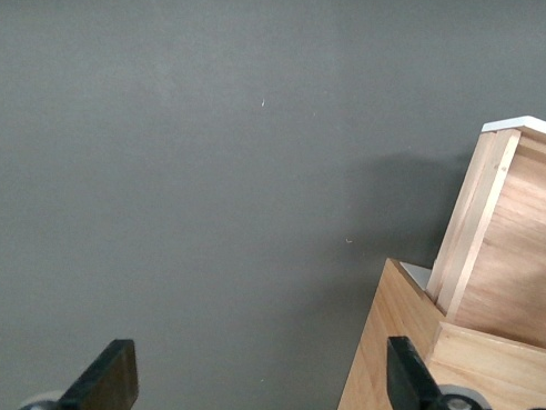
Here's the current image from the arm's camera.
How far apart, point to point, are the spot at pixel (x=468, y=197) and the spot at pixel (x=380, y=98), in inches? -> 6.9 in
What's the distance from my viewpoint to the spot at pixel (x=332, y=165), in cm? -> 54.2 cm
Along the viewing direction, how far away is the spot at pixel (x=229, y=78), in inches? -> 20.8 in
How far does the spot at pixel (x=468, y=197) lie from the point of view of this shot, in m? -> 0.416 m
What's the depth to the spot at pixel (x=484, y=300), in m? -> 0.435 m
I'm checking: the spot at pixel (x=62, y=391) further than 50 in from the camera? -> No
